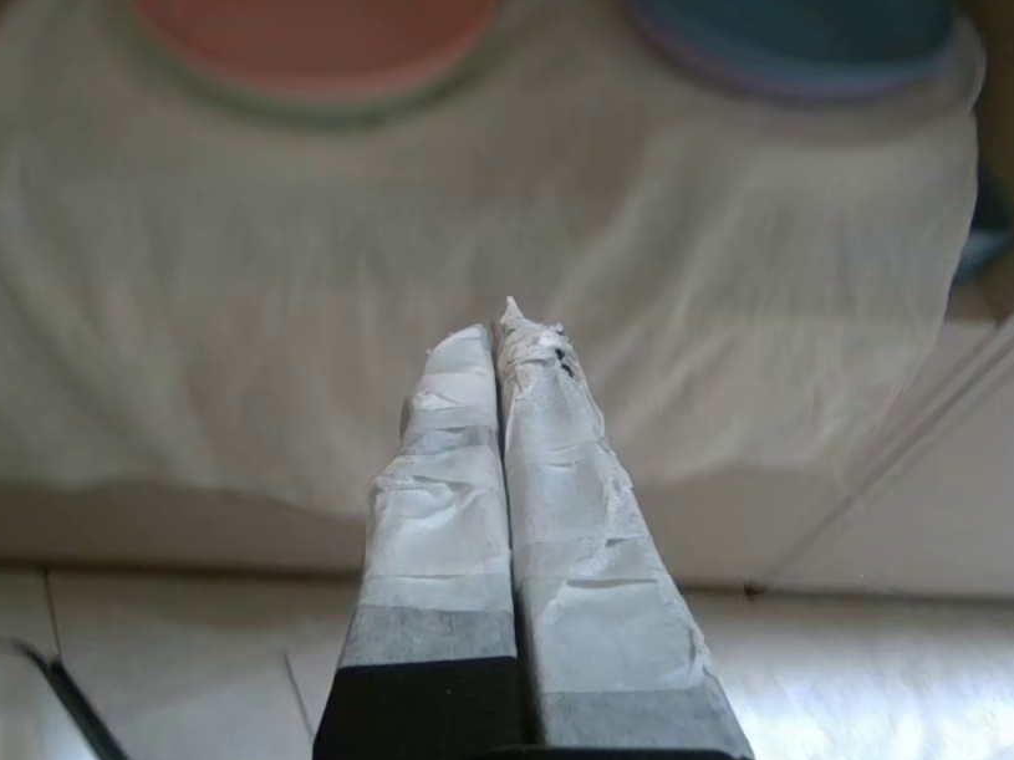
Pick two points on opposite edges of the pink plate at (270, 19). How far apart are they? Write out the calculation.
Real span ≈ 17.5 cm
Edges: (146, 19), (492, 19)
Span in the image = 492 - 146 = 346 px
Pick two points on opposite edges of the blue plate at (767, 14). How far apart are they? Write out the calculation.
Real span ≈ 18.3 cm
Edges: (643, 14), (956, 14)
Span in the image = 956 - 643 = 313 px
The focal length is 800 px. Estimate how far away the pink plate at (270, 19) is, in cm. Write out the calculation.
Depth = focal length · real span / span in the image = 800 · 17.5 / 346 = 40.5 cm
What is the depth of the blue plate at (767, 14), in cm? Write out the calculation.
Depth = focal length · real span / span in the image = 800 · 18.3 / 313 = 46.8 cm
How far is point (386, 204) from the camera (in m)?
0.39
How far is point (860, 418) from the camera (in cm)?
50.7
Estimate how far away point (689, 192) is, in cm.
40.3
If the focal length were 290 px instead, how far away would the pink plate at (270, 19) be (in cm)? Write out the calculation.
Depth = focal length · real span / span in the image = 290 · 17.5 / 346 = 14.7 cm
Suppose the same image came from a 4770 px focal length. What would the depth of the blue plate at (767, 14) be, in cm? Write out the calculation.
Depth = focal length · real span / span in the image = 4770 · 18.3 / 313 = 278.9 cm
